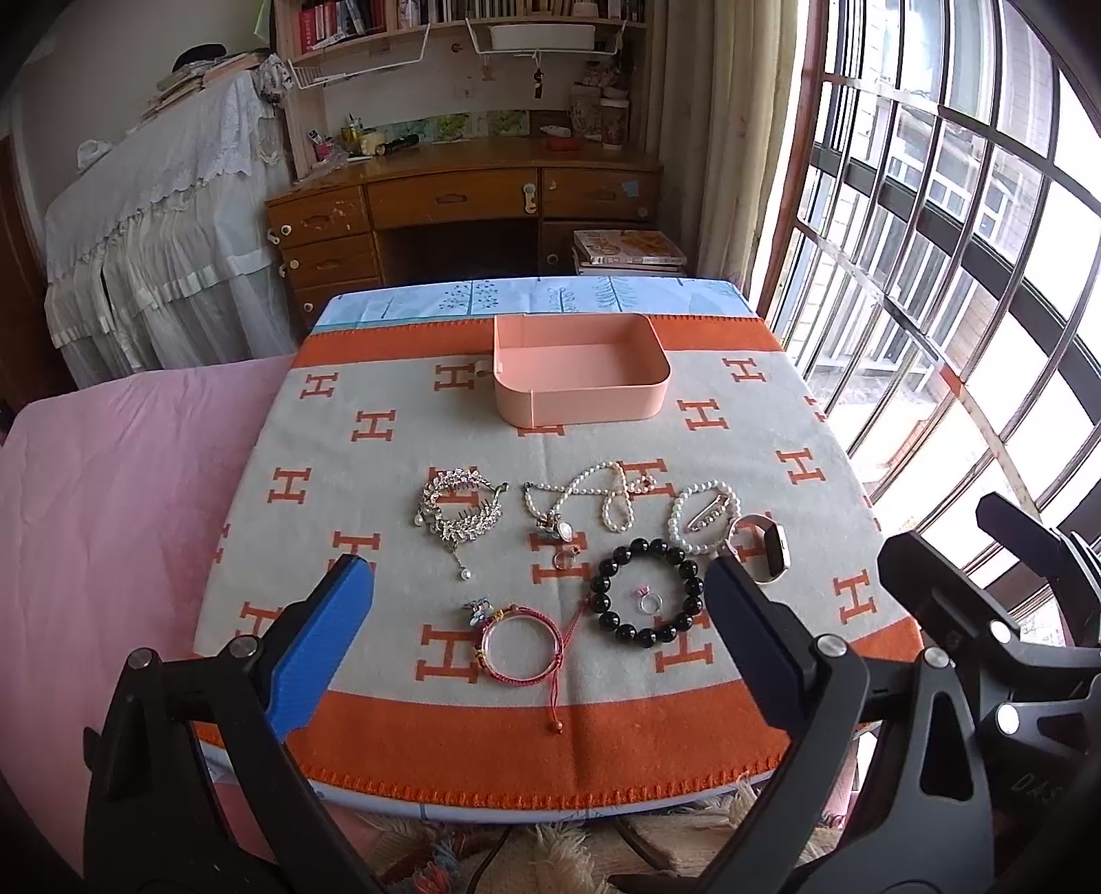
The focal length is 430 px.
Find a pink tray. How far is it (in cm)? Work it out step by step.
Location: (559, 367)
Edges: (494, 371), (670, 368)
Span in pixels = √((670 − 494)² + (371 − 368)²) = 176 px
Actual span ≈ 18.1 cm
Distance = focal length × actual span / span in pixels = 430 × 18.1 / 176 = 44.2 cm
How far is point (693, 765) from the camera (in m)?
0.199
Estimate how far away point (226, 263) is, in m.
0.923
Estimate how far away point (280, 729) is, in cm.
5.1
